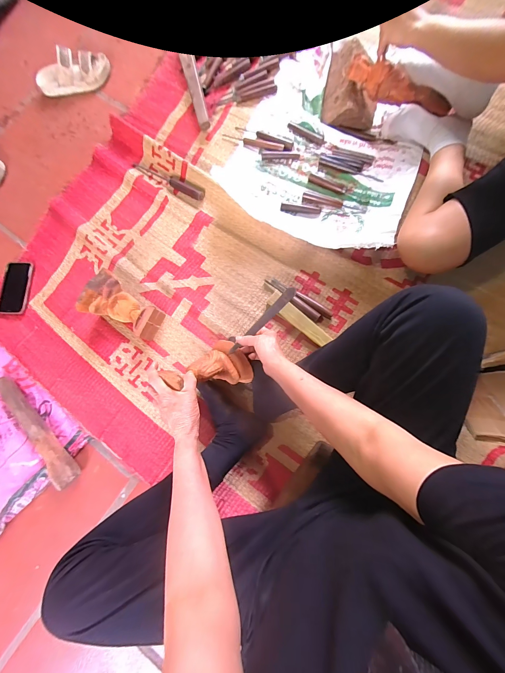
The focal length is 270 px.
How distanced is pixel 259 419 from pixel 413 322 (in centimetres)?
38.0

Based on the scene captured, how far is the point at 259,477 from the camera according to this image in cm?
61.9

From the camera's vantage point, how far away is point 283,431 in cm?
63.4

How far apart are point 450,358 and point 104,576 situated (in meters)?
0.562

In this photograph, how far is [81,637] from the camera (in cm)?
36.8

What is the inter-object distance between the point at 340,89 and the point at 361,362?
0.727 m

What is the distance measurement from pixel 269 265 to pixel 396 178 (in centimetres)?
39.4

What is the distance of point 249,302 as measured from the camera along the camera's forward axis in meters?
0.696

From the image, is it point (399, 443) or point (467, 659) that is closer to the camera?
point (467, 659)

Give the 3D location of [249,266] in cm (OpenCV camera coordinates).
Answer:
(-0.8, -18.1, 70.2)

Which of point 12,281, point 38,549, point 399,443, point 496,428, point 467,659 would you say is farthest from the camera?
point 12,281

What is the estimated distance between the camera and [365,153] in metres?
0.697

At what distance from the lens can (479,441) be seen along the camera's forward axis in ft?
1.898

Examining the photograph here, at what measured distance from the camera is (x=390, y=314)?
363 millimetres

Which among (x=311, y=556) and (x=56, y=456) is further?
(x=56, y=456)

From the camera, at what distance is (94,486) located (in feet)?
2.113

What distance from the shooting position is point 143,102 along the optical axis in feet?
2.602

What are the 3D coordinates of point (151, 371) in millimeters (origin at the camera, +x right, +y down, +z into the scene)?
(-185, 65, 497)

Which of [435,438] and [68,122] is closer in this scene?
[435,438]

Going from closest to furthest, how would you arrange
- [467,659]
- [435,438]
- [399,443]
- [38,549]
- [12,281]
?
[467,659] < [399,443] < [435,438] < [38,549] < [12,281]

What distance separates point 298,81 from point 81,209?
0.700 meters

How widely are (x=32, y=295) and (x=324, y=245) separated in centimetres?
78.2

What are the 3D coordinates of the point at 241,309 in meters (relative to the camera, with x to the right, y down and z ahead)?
(-0.028, -0.069, 0.696)
